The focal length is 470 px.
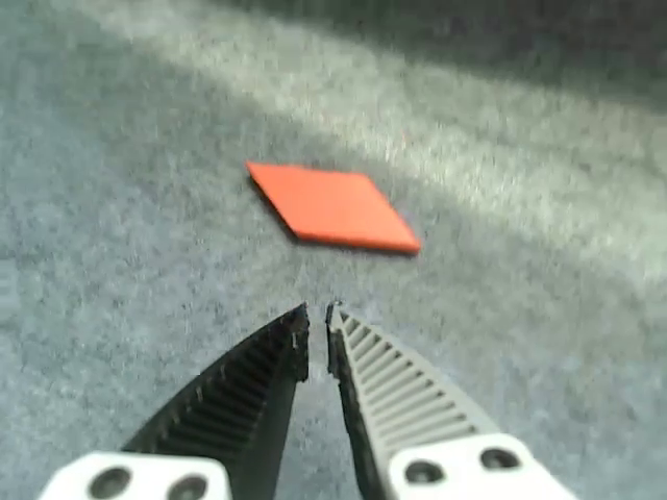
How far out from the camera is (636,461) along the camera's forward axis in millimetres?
156

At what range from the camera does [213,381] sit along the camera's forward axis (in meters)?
0.10

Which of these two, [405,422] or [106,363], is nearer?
[405,422]

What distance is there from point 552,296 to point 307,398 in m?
0.10

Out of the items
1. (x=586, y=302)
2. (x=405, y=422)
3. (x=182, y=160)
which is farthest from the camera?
(x=182, y=160)

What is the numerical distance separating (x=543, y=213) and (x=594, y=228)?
0.061 feet

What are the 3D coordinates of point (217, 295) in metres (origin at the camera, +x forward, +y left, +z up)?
(0.179, 0.044, -0.017)

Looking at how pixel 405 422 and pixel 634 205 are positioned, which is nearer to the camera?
pixel 405 422

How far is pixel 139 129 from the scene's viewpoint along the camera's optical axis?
0.635 feet

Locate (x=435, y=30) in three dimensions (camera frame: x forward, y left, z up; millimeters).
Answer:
(187, -41, 87)

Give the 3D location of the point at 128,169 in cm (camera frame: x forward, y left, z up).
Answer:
(19.1, 8.2, 3.3)

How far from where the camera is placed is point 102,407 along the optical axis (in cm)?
17.5

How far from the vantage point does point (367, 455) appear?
8.3cm

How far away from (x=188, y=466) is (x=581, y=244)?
0.500 feet

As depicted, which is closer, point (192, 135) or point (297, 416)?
point (297, 416)

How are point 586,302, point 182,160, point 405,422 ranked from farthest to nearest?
1. point 182,160
2. point 586,302
3. point 405,422

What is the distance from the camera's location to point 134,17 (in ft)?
0.66

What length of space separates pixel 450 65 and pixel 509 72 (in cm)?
2.2

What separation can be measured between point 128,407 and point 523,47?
0.664 feet

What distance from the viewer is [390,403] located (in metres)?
0.09

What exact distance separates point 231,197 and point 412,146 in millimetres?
73

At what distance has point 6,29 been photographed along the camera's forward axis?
0.681 ft

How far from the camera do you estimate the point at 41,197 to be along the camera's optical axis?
0.631ft
